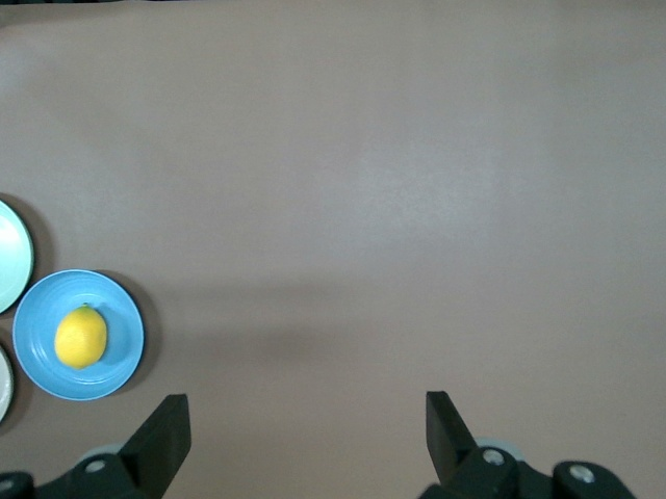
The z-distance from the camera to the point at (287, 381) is 615 mm.
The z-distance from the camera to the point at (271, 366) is 615 mm.
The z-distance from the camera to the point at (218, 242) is 609 mm.
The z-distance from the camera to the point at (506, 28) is 576 mm.
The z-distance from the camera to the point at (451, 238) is 594 mm.
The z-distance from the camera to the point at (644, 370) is 591 mm.
